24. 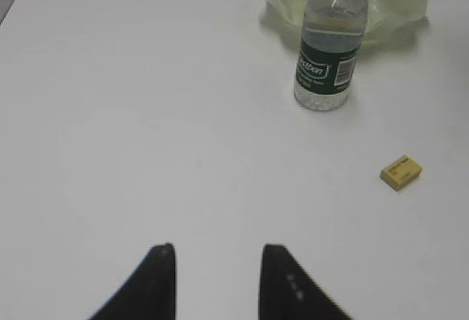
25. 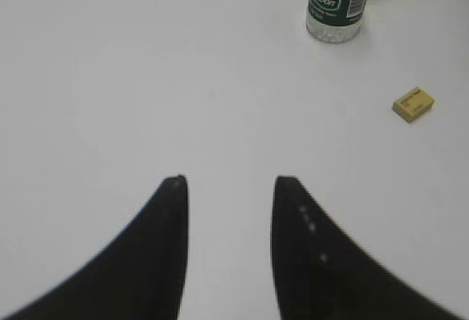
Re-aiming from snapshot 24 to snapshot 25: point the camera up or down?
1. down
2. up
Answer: 1.
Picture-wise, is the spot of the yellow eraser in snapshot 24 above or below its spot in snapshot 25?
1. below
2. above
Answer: 1.
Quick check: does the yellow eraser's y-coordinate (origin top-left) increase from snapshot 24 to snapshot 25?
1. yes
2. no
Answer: 2.
